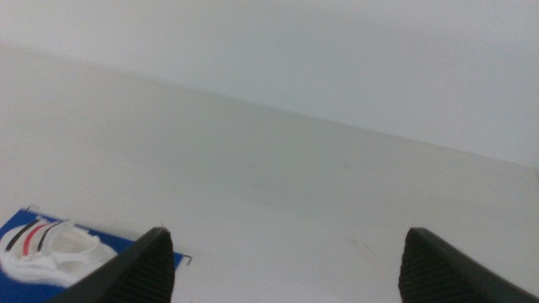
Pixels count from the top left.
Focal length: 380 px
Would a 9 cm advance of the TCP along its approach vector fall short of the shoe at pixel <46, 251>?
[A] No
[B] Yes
B
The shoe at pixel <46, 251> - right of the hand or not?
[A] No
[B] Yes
A
